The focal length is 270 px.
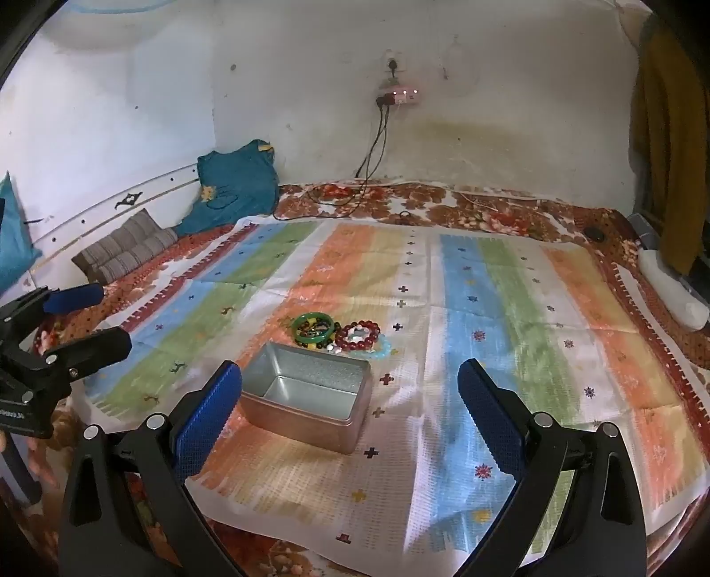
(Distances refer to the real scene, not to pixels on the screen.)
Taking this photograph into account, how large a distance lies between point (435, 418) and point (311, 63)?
1.333 metres

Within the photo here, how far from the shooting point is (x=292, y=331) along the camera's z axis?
46.0 cm

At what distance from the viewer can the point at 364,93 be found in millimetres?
917

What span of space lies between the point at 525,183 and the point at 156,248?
4.738ft

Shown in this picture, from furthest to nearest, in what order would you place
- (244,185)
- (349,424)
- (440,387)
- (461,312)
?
(244,185) → (461,312) → (440,387) → (349,424)

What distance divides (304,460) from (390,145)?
1.119m

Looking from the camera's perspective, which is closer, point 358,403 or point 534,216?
point 358,403

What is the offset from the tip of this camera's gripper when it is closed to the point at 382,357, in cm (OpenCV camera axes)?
(4.1, 6.5, 27.4)

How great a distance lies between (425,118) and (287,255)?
78.1cm

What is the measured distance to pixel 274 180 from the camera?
1167 mm

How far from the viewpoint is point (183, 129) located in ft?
3.197

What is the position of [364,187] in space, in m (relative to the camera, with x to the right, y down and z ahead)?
(0.041, -0.442, 1.117)

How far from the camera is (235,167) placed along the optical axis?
111.8 cm

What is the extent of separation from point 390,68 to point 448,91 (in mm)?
252

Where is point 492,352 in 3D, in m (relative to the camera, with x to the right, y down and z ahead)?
(0.222, 0.100, 0.392)

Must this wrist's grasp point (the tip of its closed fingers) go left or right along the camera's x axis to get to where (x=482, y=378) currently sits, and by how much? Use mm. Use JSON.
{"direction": "right", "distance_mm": 47}

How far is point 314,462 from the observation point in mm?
257

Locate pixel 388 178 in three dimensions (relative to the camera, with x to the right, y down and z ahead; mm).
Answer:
(146, -479, 1101)

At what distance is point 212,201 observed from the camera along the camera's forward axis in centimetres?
97.8

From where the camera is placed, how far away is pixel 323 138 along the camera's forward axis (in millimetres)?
1080

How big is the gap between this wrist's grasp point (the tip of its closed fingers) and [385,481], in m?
0.192

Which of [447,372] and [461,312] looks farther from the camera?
[461,312]

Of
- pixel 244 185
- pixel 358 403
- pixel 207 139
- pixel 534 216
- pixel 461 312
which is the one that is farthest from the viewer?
pixel 207 139

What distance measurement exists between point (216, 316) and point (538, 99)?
4.290ft

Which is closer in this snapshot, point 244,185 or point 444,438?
point 444,438

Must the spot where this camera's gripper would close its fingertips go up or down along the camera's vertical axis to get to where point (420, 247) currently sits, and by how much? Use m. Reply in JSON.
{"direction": "up", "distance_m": 0.154}

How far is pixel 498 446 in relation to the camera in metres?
0.070
